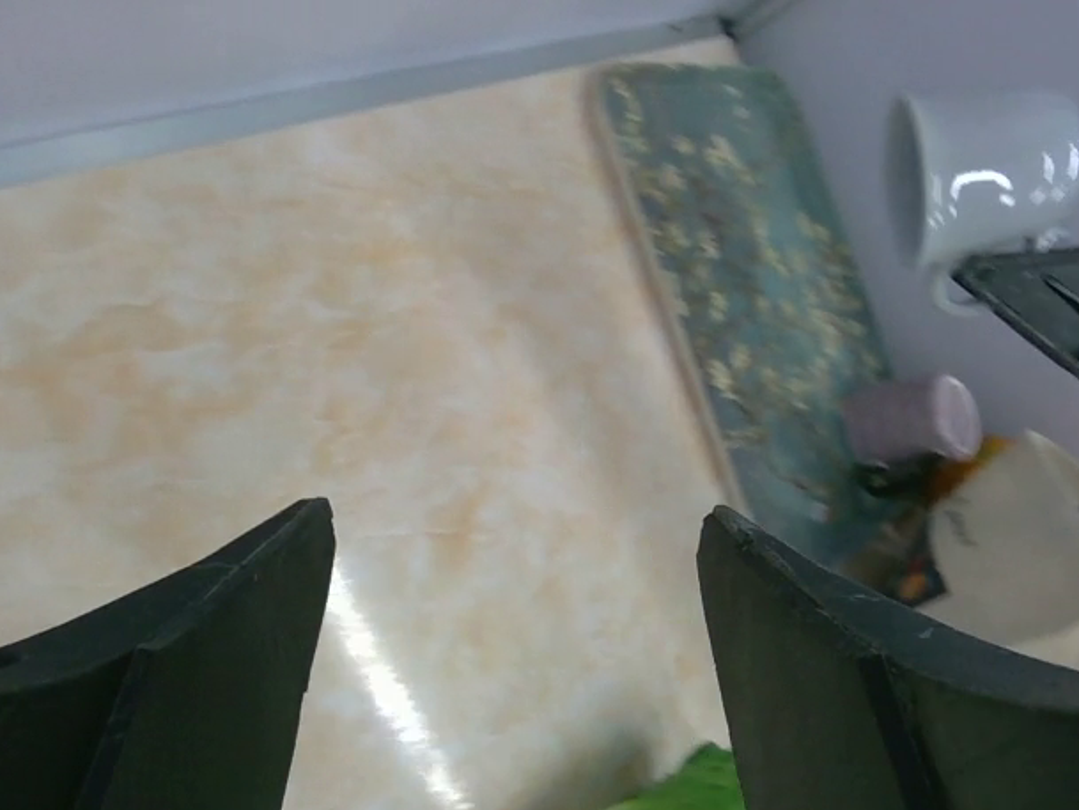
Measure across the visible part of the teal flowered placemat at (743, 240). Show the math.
Real size: about 45.7 cm
Edges: (682, 67), (853, 549)
Size in pixels = sqrt((853 - 682)^2 + (549 - 67)^2) = 511 px
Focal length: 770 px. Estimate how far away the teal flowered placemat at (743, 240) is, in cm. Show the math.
Distance from the camera = focal length * real size / size in pixels = 770 * 45.7 / 511 = 68.9 cm
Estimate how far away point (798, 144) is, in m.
0.779
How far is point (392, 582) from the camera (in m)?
0.416
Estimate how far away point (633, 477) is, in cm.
54.5
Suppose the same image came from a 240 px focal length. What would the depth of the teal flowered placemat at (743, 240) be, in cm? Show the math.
Distance from the camera = focal length * real size / size in pixels = 240 * 45.7 / 511 = 21.5 cm
